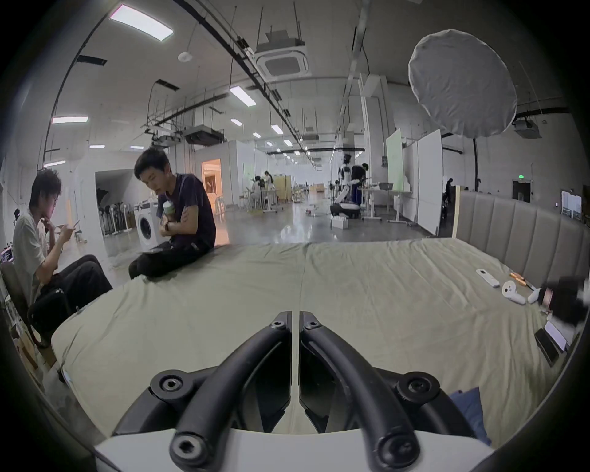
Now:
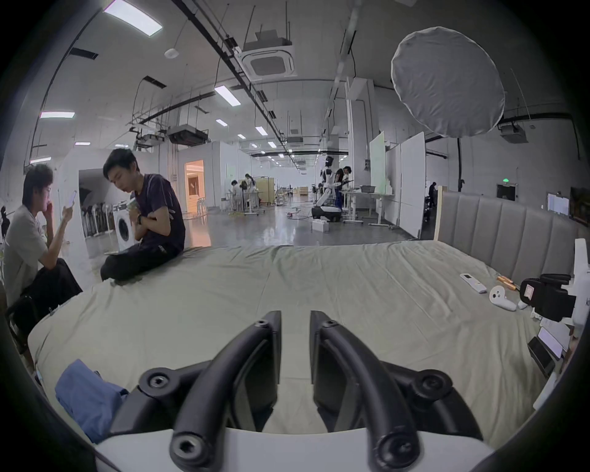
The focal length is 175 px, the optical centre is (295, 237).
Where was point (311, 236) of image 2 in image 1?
[330, 233]
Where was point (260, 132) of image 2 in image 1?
[275, 131]
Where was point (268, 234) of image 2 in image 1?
[285, 231]
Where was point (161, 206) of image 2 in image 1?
[192, 205]
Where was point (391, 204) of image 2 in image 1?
[409, 201]
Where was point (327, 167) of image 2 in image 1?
[345, 164]
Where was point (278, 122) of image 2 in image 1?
[293, 120]
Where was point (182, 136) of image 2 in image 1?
[199, 137]
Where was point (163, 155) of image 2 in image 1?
[180, 155]
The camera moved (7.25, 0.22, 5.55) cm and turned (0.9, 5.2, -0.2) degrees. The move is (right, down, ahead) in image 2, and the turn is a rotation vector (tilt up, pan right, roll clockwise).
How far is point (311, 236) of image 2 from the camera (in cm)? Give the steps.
In image 1: (330, 233)
Lens distortion: small
Corrected for the turn = (330, 233) rotated by (-0.9, -5.2, 0.2) degrees = (314, 236)
Shift in x = 314 - 311 = 3 px, too small to triangulate
Estimated depth: about 302.0 cm
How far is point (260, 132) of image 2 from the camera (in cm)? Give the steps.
In image 1: (275, 131)
Lens distortion: too large to triangulate
Estimated depth: about 680.4 cm
